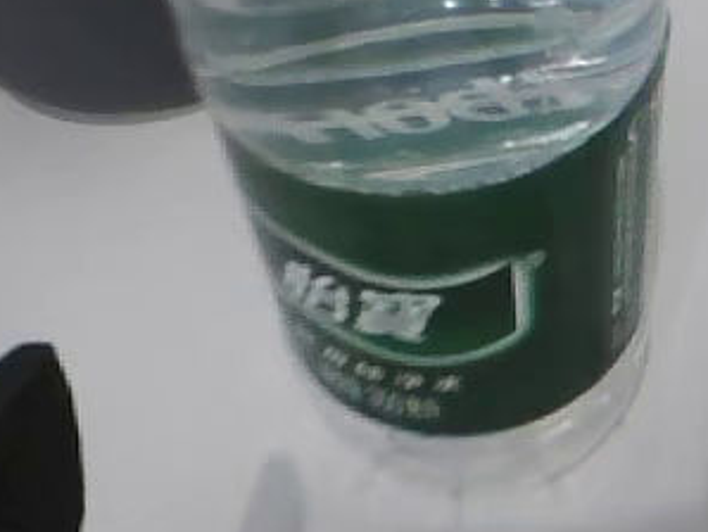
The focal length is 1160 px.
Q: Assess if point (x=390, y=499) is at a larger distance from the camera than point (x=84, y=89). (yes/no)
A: no
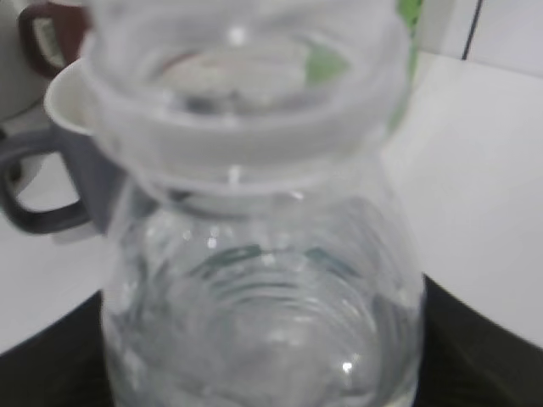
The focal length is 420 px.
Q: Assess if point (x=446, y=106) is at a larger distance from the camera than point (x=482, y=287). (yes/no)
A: yes
